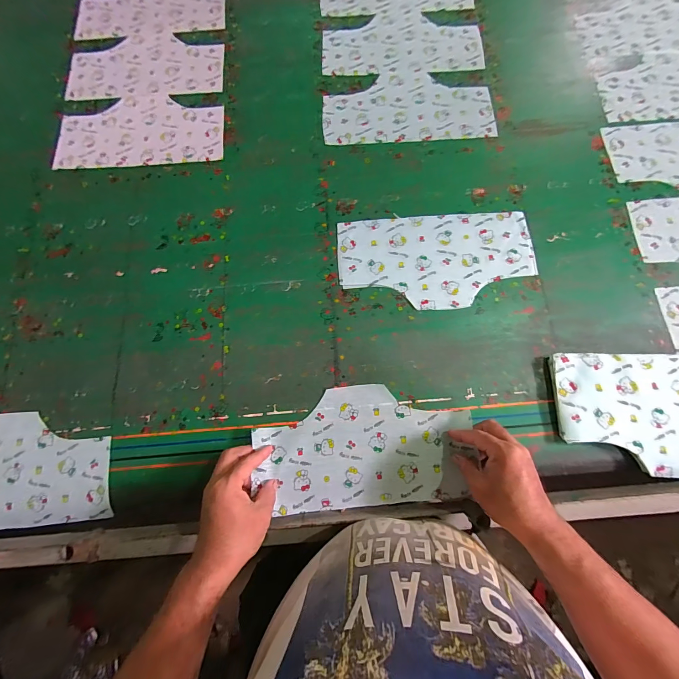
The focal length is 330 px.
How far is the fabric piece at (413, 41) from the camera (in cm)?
67.6
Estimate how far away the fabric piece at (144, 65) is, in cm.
67.5
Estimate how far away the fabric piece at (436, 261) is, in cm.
55.1
